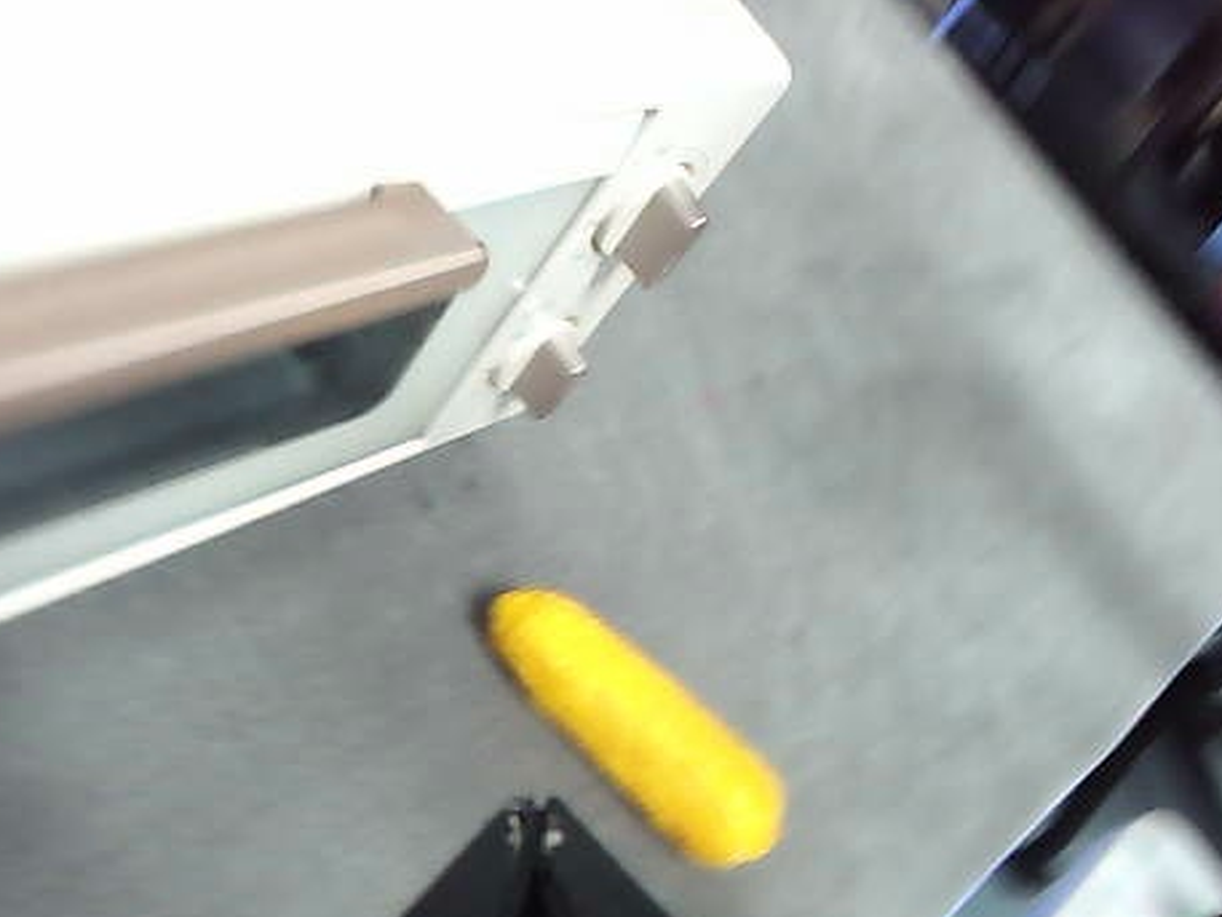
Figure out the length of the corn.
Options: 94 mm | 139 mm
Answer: 139 mm
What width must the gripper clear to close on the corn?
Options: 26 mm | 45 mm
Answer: 45 mm
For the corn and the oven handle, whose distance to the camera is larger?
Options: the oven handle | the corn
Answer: the corn
